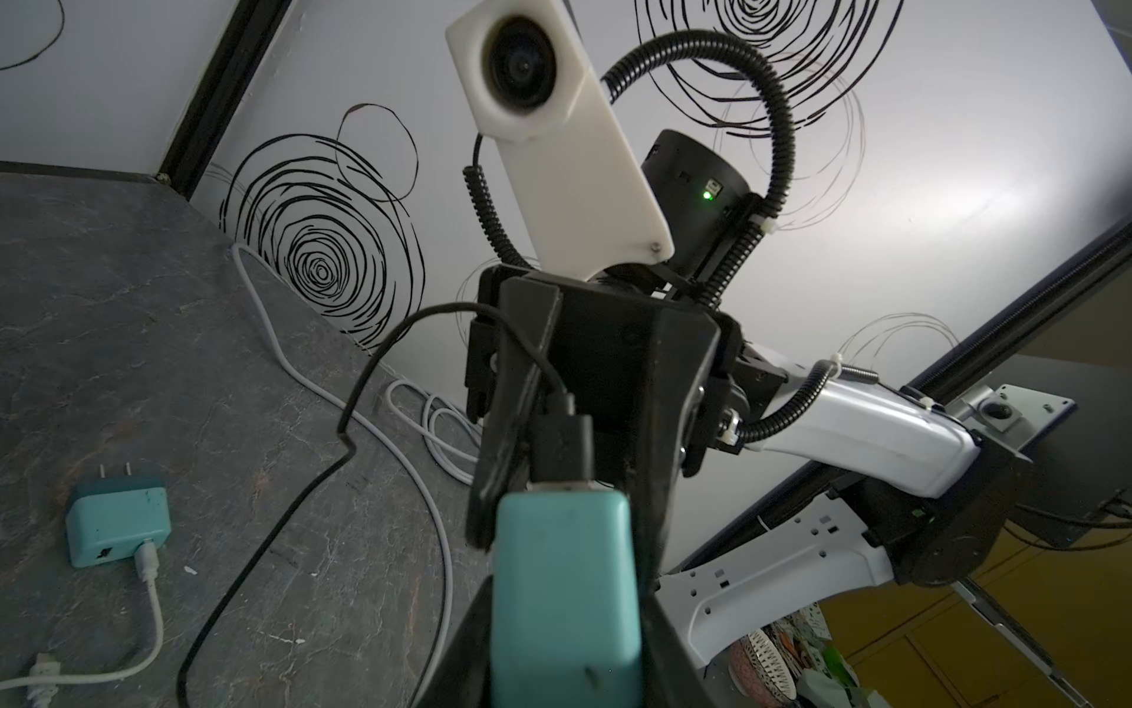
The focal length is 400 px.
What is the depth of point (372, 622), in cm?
34.2
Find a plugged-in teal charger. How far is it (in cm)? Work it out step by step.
Location: (115, 507)
Endpoints: (106, 477), (126, 557)
Size in pixels = √((126 − 106)² + (557 − 477)²) = 82 px
Physical size ≈ 5.0 cm
Distance = focal length × physical size / size in pixels = 400 × 5.0 / 82 = 24.4 cm
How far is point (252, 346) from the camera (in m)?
0.45
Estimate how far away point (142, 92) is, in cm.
47.2
